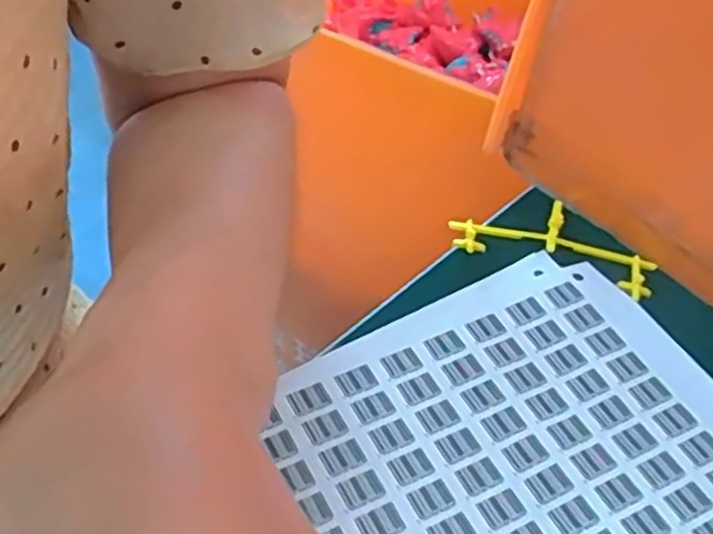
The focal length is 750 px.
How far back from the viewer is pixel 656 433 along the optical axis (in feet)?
0.925

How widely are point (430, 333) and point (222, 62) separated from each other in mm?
133

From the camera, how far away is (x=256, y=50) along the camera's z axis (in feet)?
0.793

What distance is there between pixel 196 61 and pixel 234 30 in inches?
0.78

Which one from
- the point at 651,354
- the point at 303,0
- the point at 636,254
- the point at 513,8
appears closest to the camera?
the point at 303,0

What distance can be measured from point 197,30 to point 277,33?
27mm

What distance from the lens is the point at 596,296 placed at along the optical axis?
32.3 cm

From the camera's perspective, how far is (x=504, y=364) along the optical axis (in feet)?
0.967

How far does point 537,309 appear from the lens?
315 millimetres

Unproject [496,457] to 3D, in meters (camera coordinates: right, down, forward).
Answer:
(0.050, 0.068, 0.269)

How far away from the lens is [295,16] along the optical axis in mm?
230

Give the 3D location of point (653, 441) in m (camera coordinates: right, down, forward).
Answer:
(0.108, 0.064, 0.278)

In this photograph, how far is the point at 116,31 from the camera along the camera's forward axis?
23.3cm

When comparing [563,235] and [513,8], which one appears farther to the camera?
[513,8]

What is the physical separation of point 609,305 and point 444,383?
0.084 meters

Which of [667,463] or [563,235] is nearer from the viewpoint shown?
[667,463]

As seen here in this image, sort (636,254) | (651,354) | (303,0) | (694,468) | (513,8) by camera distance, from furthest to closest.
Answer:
(513,8)
(636,254)
(651,354)
(694,468)
(303,0)

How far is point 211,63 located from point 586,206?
19.4cm

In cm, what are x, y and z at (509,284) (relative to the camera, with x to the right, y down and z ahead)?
(6.6, 0.8, 32.5)

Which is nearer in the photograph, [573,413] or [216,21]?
[216,21]

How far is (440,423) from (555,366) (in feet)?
0.181

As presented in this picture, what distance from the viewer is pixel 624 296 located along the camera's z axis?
325mm

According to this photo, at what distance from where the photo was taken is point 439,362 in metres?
0.294
